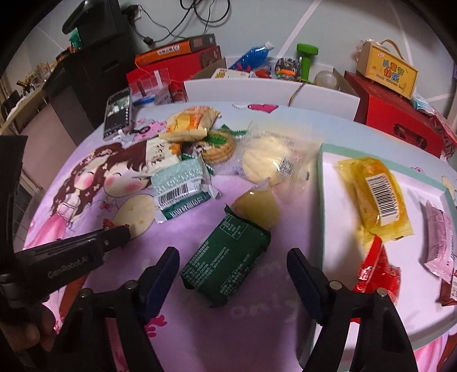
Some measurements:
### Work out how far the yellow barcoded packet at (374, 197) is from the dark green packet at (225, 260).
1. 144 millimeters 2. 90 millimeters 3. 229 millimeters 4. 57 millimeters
1

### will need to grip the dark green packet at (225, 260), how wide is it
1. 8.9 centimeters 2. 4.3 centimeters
2

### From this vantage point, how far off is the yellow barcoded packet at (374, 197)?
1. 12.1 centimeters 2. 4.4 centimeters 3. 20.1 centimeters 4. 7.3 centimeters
1

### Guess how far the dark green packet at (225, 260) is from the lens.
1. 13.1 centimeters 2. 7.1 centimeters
1

